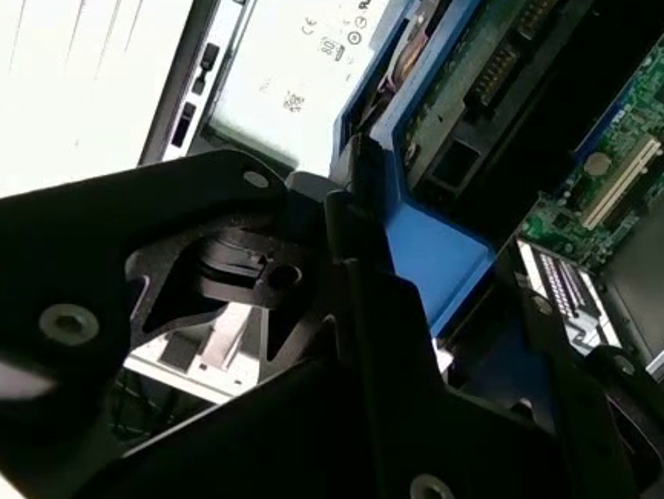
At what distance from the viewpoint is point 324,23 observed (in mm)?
298

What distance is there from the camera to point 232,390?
0.66 meters

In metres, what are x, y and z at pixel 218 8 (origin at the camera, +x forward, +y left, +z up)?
(0.290, 0.053, 0.114)

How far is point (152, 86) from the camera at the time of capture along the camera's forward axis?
1.024 feet

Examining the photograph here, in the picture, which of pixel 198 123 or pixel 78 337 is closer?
pixel 78 337

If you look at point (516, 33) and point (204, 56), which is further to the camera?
point (204, 56)

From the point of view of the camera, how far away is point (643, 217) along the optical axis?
0.48 m

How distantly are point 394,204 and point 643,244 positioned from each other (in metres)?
0.41

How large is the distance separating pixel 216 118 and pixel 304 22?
0.231ft

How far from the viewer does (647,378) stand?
11.7cm

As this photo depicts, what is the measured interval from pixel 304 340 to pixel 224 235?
22mm

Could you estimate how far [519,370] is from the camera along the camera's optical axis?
109 millimetres

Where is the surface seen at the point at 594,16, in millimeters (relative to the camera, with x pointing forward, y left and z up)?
(113, -51, 45)

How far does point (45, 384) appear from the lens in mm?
65

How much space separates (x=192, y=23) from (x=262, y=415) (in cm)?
26.1

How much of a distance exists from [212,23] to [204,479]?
26.9 cm

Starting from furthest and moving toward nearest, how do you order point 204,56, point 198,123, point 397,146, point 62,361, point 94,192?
point 198,123, point 204,56, point 397,146, point 94,192, point 62,361

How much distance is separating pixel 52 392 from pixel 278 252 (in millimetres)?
50

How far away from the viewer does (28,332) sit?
0.07 m

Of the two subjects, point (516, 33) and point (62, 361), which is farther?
point (516, 33)

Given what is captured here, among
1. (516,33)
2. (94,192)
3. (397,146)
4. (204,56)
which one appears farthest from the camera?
(204,56)

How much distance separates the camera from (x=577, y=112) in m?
0.12

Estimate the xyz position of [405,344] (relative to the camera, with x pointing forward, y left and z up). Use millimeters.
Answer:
(85, -10, -13)
